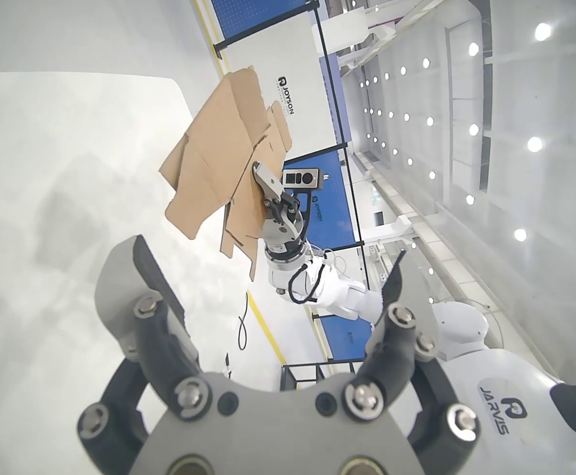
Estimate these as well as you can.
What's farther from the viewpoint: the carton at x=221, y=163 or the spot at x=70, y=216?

The spot at x=70, y=216.

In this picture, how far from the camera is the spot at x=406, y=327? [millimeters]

79 mm.

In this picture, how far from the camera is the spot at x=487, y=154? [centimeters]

375.0 cm.

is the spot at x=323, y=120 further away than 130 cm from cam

Yep.

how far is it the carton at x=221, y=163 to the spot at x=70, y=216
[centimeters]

21.9 cm.

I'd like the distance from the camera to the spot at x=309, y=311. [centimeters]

390.9 cm.

